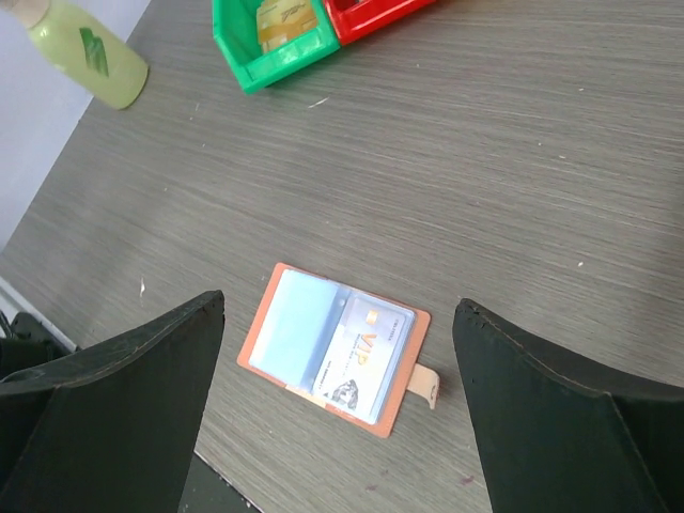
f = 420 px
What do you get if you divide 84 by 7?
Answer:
Dividing 84 by 7 gives 12.
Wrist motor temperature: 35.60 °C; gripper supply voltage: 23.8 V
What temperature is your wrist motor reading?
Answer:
35.60 °C
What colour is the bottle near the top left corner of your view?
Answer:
Pale yellow-green
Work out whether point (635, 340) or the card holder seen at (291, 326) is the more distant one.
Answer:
card holder seen at (291, 326)
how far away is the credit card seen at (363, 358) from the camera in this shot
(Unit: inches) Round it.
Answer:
14
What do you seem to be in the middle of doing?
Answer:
I seem to be reaching towards an open card holder on the table, perhaps to pick it up or handle a card in it.
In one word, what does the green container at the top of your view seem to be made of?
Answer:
Plastic
